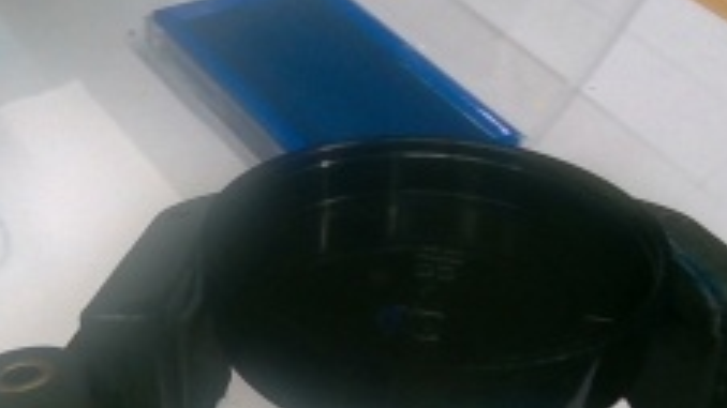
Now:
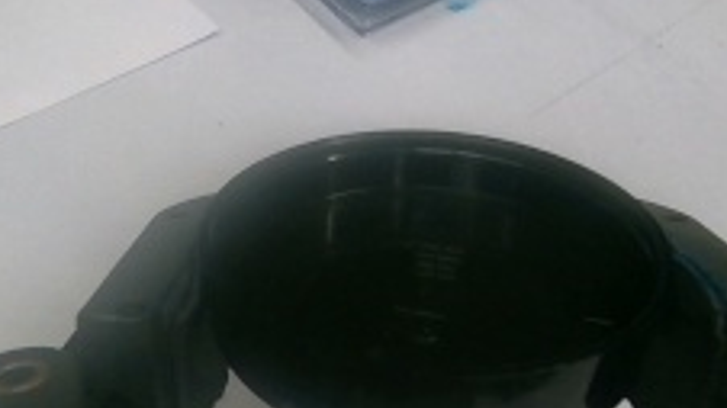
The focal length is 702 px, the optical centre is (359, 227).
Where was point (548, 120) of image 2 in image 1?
hidden
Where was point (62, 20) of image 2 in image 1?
[98, 253]
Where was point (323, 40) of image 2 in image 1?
hidden
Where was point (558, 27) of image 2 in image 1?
hidden
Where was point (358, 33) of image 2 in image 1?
hidden
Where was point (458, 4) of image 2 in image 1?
hidden
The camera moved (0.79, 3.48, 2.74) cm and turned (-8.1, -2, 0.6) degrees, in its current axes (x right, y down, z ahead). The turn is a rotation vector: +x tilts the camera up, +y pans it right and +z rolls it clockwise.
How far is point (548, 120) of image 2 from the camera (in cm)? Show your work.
Match in image 1: hidden, so can't triangulate
Estimated depth: about 20.1 cm
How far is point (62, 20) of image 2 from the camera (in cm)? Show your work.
Match in image 1: (98, 253)
Lens distortion: small
Without the rotation = (98, 253) rotated by (8.1, 2, -0.6) degrees = (124, 156)
Shift in y = 156 - 20 = 136 px
Pixels from centre = 156 - 227 = -71 px
Depth = (focal length * move down - pixels from centre * move ahead) / shift = (702 * 3.48 - (-71) * 2.74) / 136 = (2442.96 - (-194.54)) / 136 = 2637.5 / 136 = 19.4 cm
